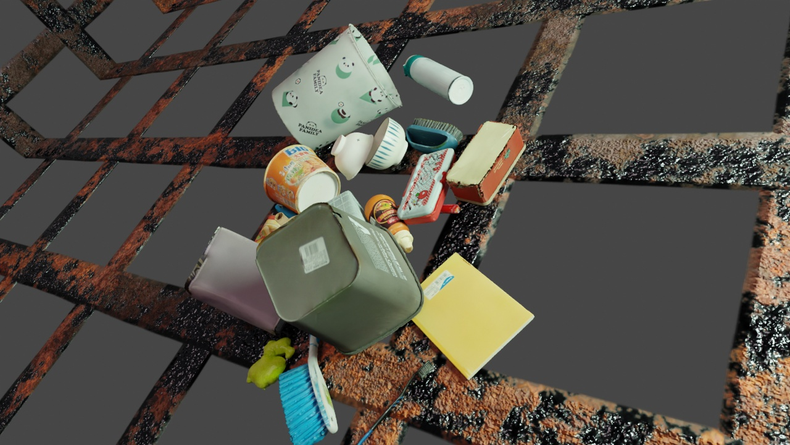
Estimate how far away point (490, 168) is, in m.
1.07
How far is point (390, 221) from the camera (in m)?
1.09
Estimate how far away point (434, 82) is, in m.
1.33
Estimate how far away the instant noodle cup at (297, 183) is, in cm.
127.1
